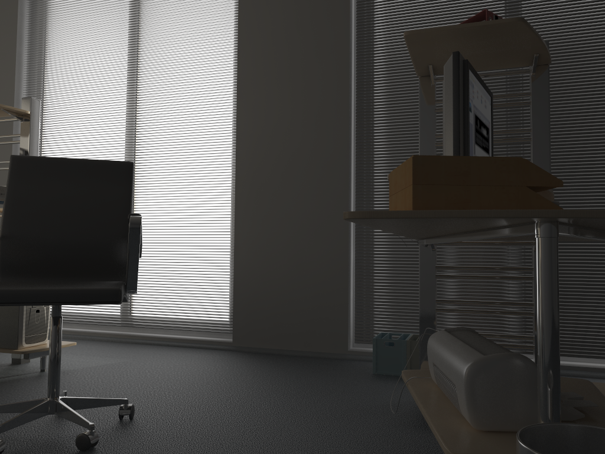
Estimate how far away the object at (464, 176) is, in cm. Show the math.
Edge pixels: (389, 184), (561, 180)
Real size ≈ 38.4 cm
Size in pixels = √((561 - 389)² + (184 - 180)²) = 172 px
Focal length ≈ 520 px
Distance from the camera = focal length · real size / size in pixels = 520 · 38.4 / 172 = 116.1 cm
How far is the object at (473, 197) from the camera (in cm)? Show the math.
Edge pixels: (389, 197), (552, 197)
Real size ≈ 36.3 cm
Size in pixels = 552 - 389 = 163 px
Distance from the camera = focal length · real size / size in pixels = 520 · 36.3 / 163 = 115.8 cm
